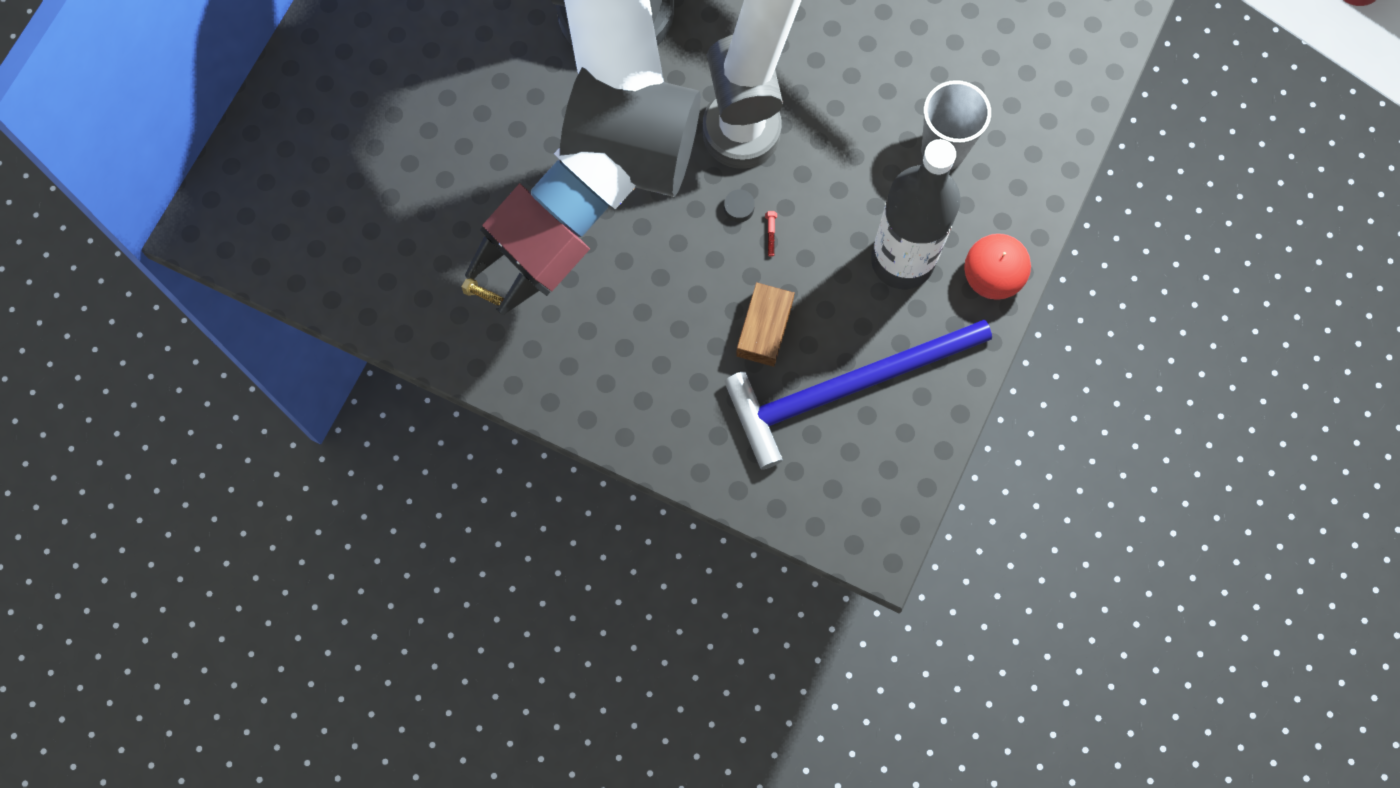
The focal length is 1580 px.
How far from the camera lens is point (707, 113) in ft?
6.152

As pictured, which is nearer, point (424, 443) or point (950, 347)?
point (950, 347)

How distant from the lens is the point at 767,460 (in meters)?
1.773

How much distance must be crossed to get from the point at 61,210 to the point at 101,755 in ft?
3.231

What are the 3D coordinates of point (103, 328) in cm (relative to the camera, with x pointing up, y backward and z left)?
(11.7, -282.8, 106.5)

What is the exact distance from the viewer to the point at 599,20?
1.567 meters

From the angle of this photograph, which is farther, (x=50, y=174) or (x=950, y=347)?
(x=950, y=347)

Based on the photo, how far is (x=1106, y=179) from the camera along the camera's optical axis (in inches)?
114.26

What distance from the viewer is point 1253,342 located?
2.819 metres

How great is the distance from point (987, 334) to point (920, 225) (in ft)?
0.679

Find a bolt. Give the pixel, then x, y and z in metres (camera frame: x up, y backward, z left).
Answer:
[771,233], at (0.189, -1.862, -0.084)

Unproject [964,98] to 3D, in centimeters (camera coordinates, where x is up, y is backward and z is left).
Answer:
(34.1, -182.8, -30.5)

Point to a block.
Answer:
[765, 324]

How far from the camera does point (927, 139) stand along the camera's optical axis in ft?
6.006

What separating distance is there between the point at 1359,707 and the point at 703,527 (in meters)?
1.139

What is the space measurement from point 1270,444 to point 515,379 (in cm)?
153.9

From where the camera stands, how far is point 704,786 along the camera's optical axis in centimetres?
261.6

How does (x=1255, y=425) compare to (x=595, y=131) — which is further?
(x=1255, y=425)

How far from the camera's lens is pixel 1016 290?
1.808 metres
